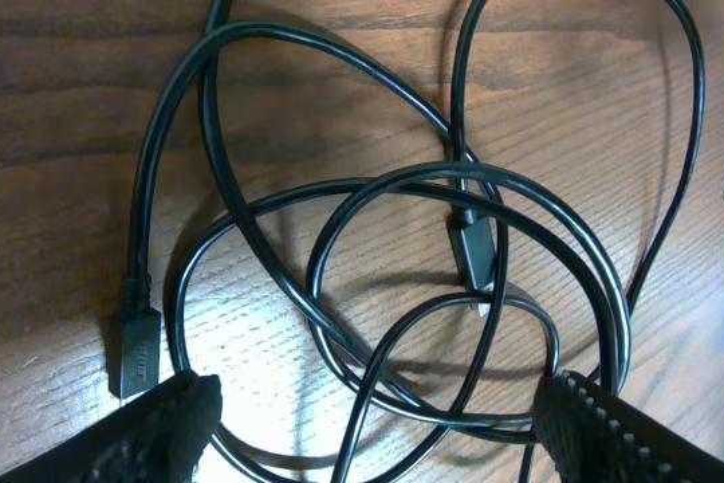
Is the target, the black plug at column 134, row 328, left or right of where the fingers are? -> I'm going with left.
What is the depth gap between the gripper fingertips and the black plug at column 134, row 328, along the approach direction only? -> It's 1.7 centimeters.
